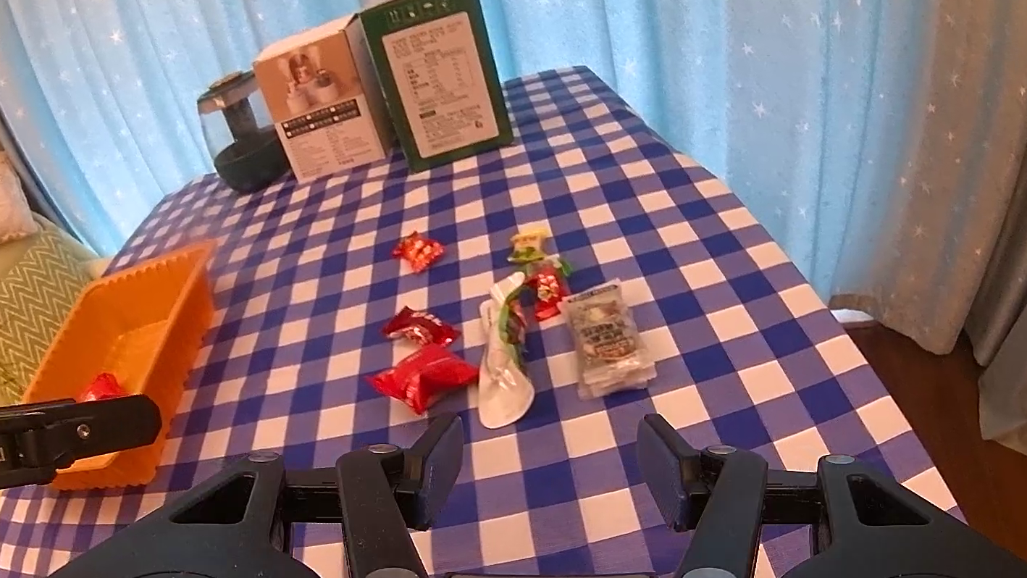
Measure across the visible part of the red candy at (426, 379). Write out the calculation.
Actual span ≈ 3.3 cm
Endpoints: (411, 354), (437, 398)
Apparent span = √((437 − 411)² + (398 − 354)²) = 51 px
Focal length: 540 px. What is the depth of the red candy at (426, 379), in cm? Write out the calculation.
Distance from the camera = focal length × actual span / apparent span = 540 × 3.3 / 51 = 34.9 cm
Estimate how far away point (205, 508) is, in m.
0.069
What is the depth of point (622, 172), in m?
0.519
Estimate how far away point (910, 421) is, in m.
1.039
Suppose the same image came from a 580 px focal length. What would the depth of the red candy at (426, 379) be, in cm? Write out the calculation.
Distance from the camera = focal length × actual span / apparent span = 580 × 3.3 / 51 = 37.5 cm
